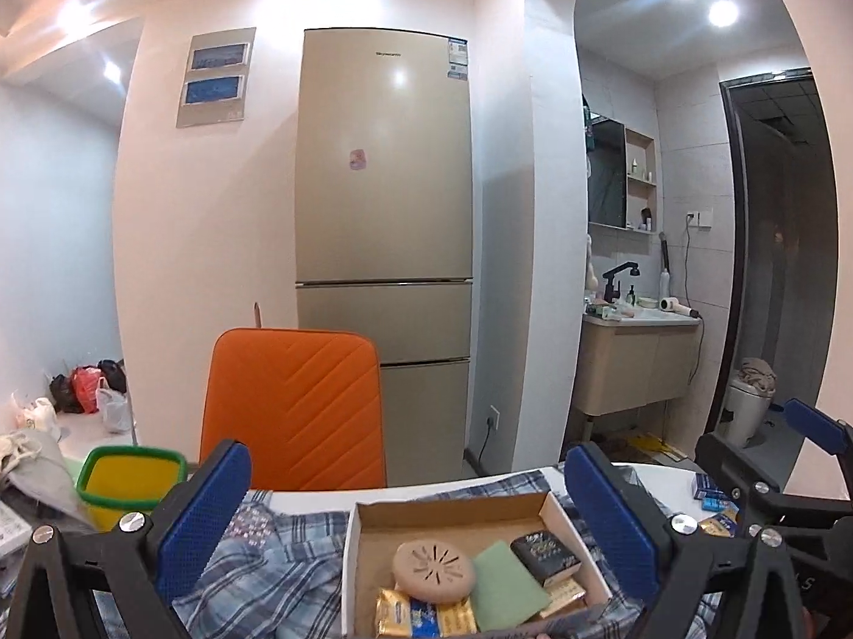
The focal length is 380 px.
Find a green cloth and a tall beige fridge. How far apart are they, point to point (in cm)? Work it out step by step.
Green cloth: pixel (506, 597), depth ~ 27.7 cm
Tall beige fridge: pixel (384, 111), depth ~ 94.2 cm
Difference in the image plane ~ 90.3 cm
Depth difference = 94.2 - 27.7 = 66.5 cm
Distance = sqrt(difference in the image plane**2 + depth difference**2) = sqrt(90.3**2 + 66.5**2) = 112.1 cm
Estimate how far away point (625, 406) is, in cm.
144.9
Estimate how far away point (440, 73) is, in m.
0.943
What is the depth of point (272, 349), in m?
0.669
